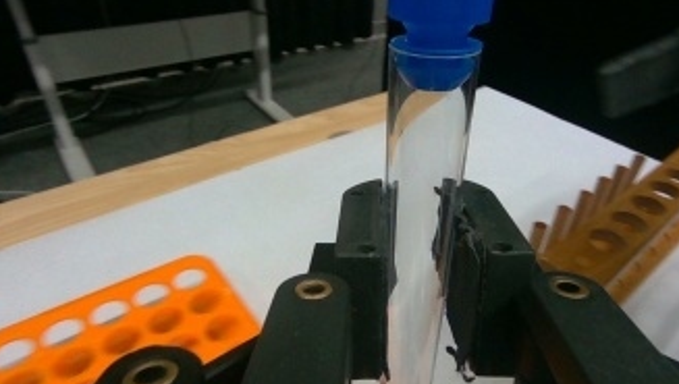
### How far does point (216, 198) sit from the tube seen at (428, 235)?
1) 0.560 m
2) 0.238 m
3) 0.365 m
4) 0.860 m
3

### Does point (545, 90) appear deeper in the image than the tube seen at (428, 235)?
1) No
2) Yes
2

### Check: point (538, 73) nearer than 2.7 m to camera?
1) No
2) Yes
2

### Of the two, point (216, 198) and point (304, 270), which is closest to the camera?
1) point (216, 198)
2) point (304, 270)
2

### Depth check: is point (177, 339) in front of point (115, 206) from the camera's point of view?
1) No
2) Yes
2

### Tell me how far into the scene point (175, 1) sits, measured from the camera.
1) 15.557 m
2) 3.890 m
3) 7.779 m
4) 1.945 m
4

